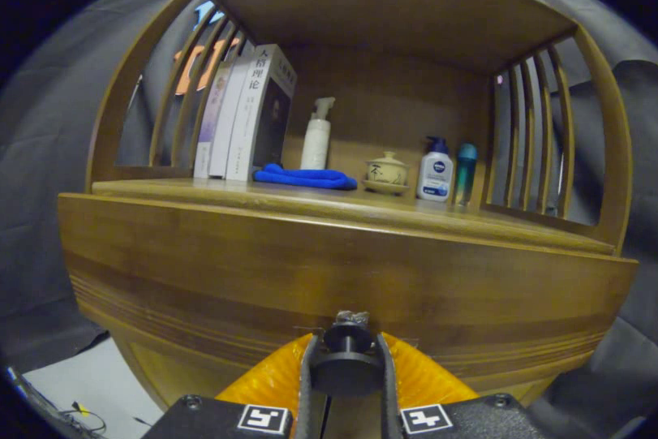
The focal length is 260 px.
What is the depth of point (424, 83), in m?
0.45
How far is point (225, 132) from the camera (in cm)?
32.7
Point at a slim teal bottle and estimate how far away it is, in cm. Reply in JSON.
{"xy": [468, 152], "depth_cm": 46.2}
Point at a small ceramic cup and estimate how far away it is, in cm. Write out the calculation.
Pixel: (389, 172)
Edge pixels: (367, 164), (408, 169)
Apparent span = √((408 - 367)² + (169 - 164)²) = 41 px
Actual span ≈ 7.1 cm
Distance from the camera = focal length × actual span / apparent span = 260 × 7.1 / 41 = 45.0 cm
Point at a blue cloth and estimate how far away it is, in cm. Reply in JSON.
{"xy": [313, 178], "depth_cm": 36.7}
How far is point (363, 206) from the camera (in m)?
0.16
